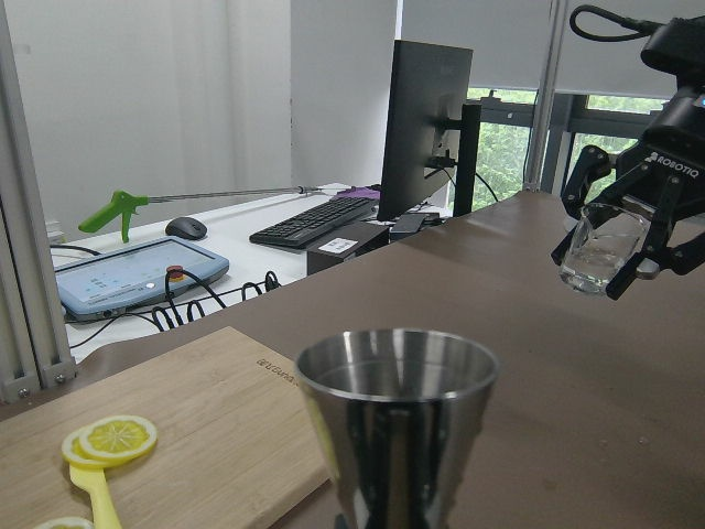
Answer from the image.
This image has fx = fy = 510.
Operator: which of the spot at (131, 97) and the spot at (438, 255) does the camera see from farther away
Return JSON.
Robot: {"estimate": "spot at (131, 97)"}
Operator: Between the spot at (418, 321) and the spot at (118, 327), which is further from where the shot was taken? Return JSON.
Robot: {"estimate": "spot at (118, 327)"}
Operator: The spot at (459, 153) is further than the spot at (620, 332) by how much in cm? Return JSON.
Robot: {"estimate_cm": 51.3}
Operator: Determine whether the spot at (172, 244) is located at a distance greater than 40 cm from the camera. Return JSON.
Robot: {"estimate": true}
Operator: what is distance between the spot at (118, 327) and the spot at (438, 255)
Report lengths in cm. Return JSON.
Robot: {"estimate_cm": 52.3}
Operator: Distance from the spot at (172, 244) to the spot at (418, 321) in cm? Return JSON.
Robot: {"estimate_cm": 60.9}
